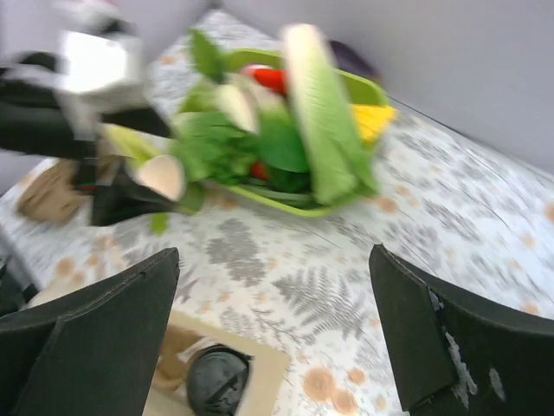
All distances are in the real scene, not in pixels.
how far is it the spot at pixel 285,185 to the spot at pixel 81,385 0.46 metres
Give the depth of the spot at pixel 525,27 relative to the camera. 0.42 metres
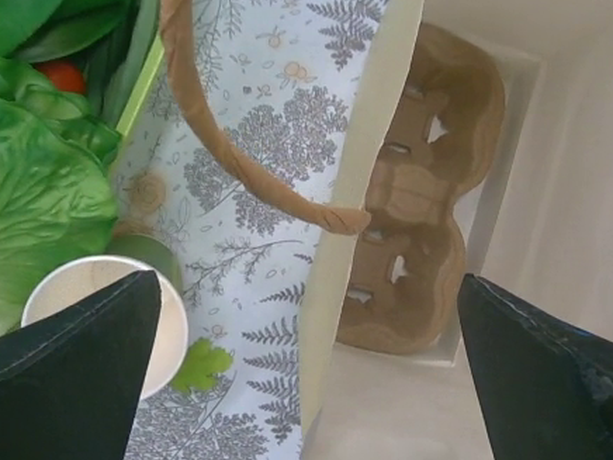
how far is it the spot at pixel 273,218 to the spot at pixel 449,244 0.13 metres
Give the depth of the spot at pixel 407,304 relative to the camera. 0.41 metres
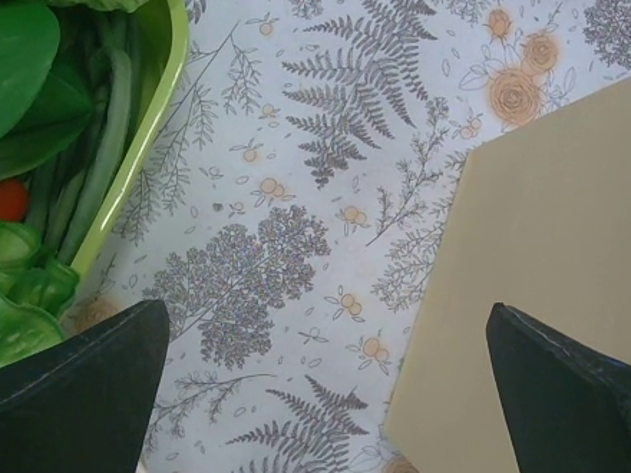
how far is it the spot at pixel 118,3 to the spot at pixel 75,162 0.10 metres
Give the depth of the spot at pixel 118,3 relative to the camera. 0.28 metres
